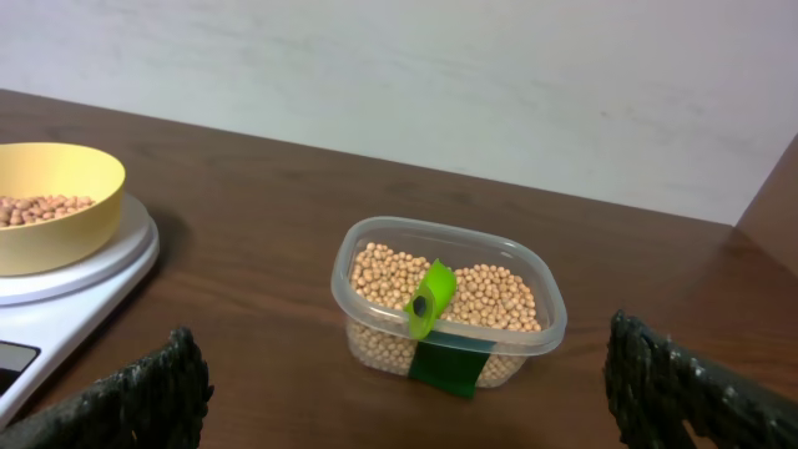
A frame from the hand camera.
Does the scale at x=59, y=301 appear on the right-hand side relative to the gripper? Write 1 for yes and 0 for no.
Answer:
0
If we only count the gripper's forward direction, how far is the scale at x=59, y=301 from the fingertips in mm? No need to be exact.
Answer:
approx. 144 millimetres
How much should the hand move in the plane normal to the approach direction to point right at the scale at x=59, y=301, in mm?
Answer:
left: 221 millimetres, down: 85 millimetres
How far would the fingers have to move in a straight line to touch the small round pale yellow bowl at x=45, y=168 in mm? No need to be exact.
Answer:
approx. 351 millimetres
